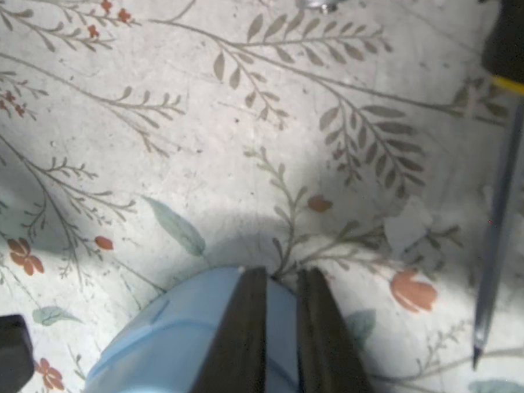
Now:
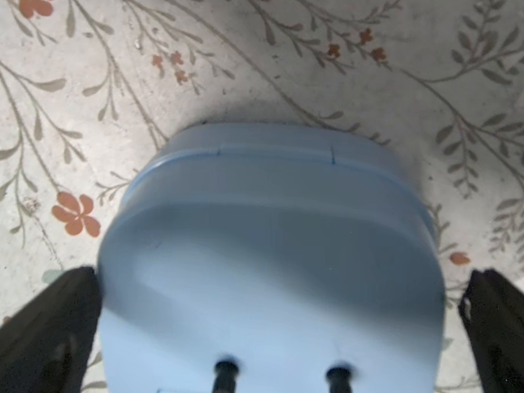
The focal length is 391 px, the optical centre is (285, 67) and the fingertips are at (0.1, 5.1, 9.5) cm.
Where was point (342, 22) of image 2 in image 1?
[84, 2]
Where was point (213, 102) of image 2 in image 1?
[47, 122]
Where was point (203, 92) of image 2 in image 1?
[37, 116]
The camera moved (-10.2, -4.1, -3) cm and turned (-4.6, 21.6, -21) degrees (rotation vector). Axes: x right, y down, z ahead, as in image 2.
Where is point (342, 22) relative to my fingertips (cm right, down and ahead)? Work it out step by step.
Match in image 1: (84, 2)
Lens distortion: small
With the camera's turn undone = (84, 2) rotated by (4.6, -21.6, 21) degrees = (-104, -184)
Parallax in x = -104 - 342 = -446 px
Pixels from centre = -104 - 285 = -389 px
Depth = (focal length · move right - pixels from centre · move ahead) / parallax = (391 · (-10.2) - (-389) · (-3)) / (-446) = (-3988.2 - 1167) / (-446) = -5155.2 / (-446) = 11.6 cm
Right of the camera = (x - centre x) · depth / focal length = (342 - 285) · 11.6 / 391 = 1.7 cm
Down from the camera = (y - centre y) · depth / focal length = (22 - 67) · 11.6 / 391 = -1.3 cm
Offset = (right, down, depth) - fingertips = (1.7, -1.3, 11.6) - (0.1, 5.1, 9.5) = (1.6, -6.4, 2.1) cm
Would closing now pinch that exact spot? no
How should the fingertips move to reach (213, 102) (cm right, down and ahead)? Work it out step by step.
Match in image 1: (47, 122)
Lens distortion: small
With the camera's turn undone = (47, 122) rotated by (4.6, -21.6, 21) degrees = (-230, -54)
Parallax in x = -230 - 213 = -443 px
Pixels from centre = -230 - 285 = -515 px
Depth = (focal length · move right - pixels from centre · move ahead) / parallax = (391 · (-10.2) - (-515) · (-3)) / (-443) = (-3988.2 - 1545) / (-443) = -5533.2 / (-443) = 12.5 cm
Right of the camera = (x - centre x) · depth / focal length = (213 - 285) · 12.5 / 391 = -2.3 cm
Down from the camera = (y - centre y) · depth / focal length = (102 - 67) · 12.5 / 391 = 1.1 cm
Offset = (right, down, depth) - fingertips = (-2.3, 1.1, 12.5) - (0.1, 5.1, 9.5) = (-2.4, -4.0, 3.0) cm
Would closing now pinch that exact spot? no
